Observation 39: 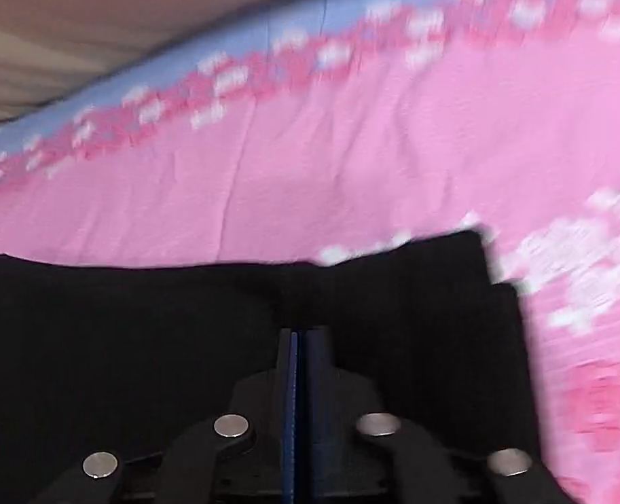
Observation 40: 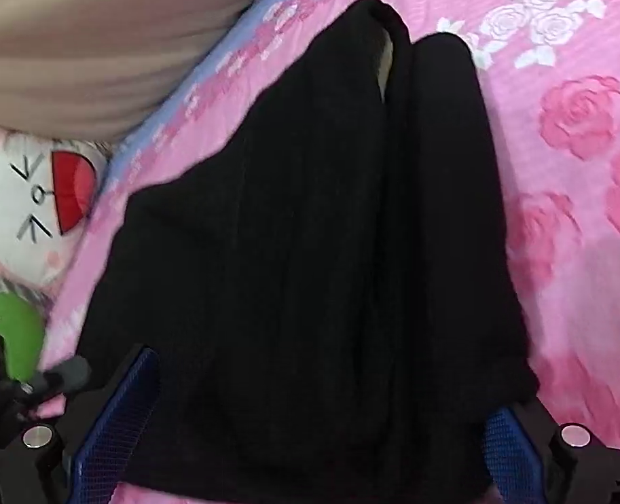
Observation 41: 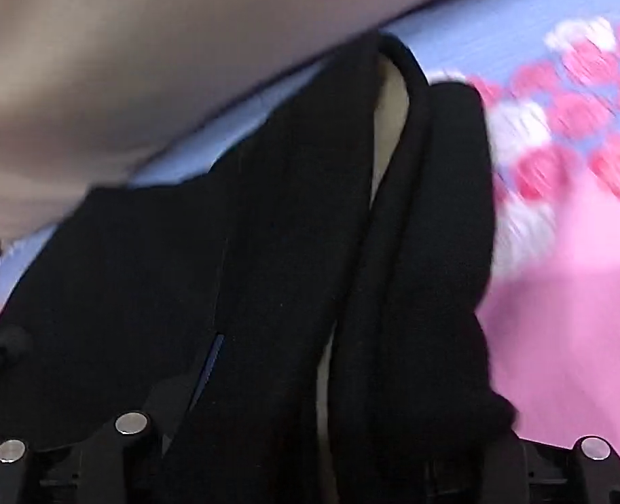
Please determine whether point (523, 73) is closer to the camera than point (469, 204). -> No
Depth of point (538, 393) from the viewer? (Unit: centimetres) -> 11.4 cm
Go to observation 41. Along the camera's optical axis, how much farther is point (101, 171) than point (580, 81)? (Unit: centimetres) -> 24.0 cm
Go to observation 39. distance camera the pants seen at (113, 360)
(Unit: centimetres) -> 14.2 cm
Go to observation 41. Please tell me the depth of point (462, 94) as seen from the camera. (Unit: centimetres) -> 18.1 cm
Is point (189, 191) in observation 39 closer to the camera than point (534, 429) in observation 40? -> No
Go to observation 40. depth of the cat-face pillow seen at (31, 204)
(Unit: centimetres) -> 75.6 cm
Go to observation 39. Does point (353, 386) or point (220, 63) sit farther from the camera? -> Point (220, 63)
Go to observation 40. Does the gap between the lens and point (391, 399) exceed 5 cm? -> Yes
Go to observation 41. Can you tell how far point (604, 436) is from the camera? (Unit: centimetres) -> 9.3 cm
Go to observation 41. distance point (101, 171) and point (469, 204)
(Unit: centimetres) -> 39.2 cm
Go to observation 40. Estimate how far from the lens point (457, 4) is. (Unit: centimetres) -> 19.9 cm
